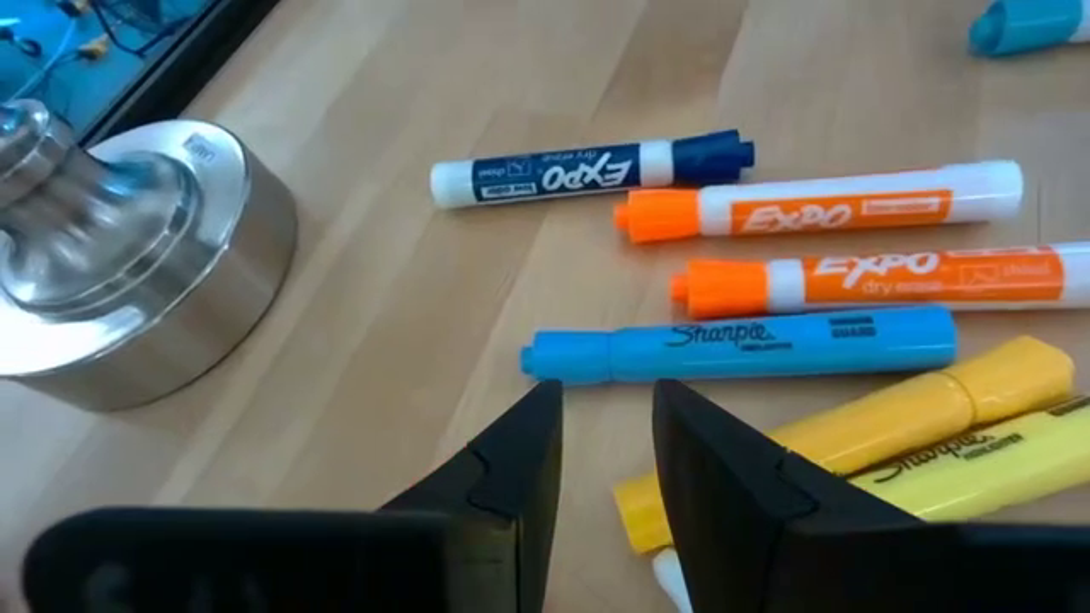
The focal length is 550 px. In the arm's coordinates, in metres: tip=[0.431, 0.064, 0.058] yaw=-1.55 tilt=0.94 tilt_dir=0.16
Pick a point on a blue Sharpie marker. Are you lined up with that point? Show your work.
Blue Sharpie marker: pixel (741, 348)
Where the gripper would land if it went straight down: (622, 480)
Error right in the image ≈ 0.037 m
Error up in the image ≈ 0.033 m
Image right, in the arm's axes = (cos(yaw), sin(yaw)) = (cos(-1.55), sin(-1.55)) = (0.021, -1.000)
Image up, in the arm's axes = (-sin(yaw), cos(yaw)) = (1.000, 0.021)
Move = error right × image right + error up × image up = 0.037 × (0.021, -1.000) + 0.033 × (1.000, 0.021) = (0.034, -0.036) m
New position = tip + move = (0.431, 0.064) + (0.034, -0.036) = (0.465, 0.028) m
Length of the move = √(0.034² + (-0.036)²) = 0.050 m
Lined up (within 0.02 m)? 0.050 ≥ 0.02, so no
